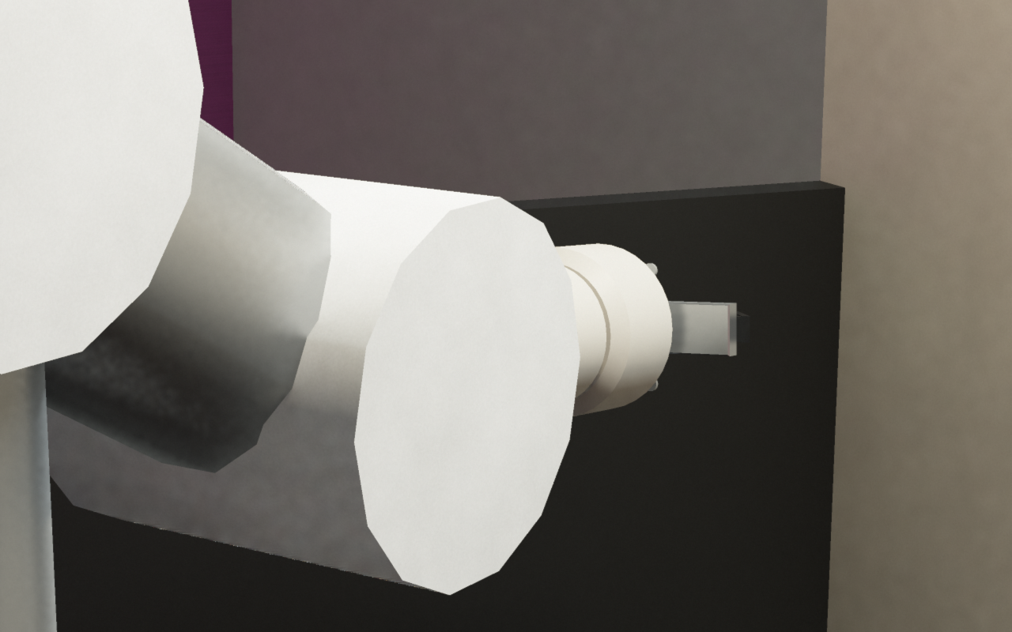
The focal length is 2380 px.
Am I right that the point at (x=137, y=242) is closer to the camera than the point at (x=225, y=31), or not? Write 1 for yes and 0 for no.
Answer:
1
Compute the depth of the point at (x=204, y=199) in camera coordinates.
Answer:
0.567 metres.
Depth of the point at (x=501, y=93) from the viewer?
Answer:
4.158 metres.
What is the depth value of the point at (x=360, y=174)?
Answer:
4.447 metres.
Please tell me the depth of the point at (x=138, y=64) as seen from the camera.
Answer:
0.515 metres.
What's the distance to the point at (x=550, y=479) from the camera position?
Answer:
0.677 metres.
